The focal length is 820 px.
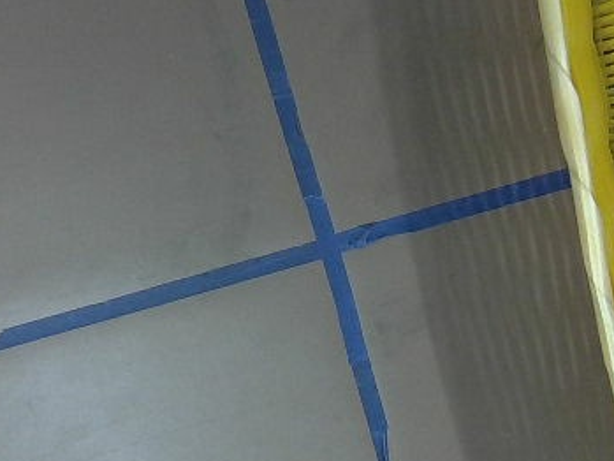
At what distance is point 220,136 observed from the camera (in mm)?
402

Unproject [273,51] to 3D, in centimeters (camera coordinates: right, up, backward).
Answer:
(-1.6, 8.4, -39.6)

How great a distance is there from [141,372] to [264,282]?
8.0cm

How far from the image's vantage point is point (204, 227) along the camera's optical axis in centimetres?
40.8

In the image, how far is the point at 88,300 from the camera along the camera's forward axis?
415 mm

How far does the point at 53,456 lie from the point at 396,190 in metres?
0.23

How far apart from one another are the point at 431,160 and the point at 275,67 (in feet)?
0.29

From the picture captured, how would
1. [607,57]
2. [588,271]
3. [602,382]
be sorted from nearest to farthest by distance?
[588,271], [607,57], [602,382]

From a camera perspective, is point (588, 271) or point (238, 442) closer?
point (588, 271)

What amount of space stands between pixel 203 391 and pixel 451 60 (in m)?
0.20

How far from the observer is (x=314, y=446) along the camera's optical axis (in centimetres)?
42.1

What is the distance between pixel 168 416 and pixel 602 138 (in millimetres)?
253

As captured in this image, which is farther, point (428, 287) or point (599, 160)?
point (428, 287)

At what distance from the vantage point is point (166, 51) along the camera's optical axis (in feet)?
1.31

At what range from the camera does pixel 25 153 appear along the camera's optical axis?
40.7 cm

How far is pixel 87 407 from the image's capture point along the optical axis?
16.64 inches

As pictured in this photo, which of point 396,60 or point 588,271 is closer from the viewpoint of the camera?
point 588,271

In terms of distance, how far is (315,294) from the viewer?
41.1cm

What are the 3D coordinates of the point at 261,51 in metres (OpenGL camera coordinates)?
(-0.022, 0.084, -0.397)

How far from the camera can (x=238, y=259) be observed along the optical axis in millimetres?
410

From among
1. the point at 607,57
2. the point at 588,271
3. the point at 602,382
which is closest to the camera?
the point at 588,271

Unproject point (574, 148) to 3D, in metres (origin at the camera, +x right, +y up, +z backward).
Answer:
(0.107, 0.032, -0.329)

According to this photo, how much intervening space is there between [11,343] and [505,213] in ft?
0.85
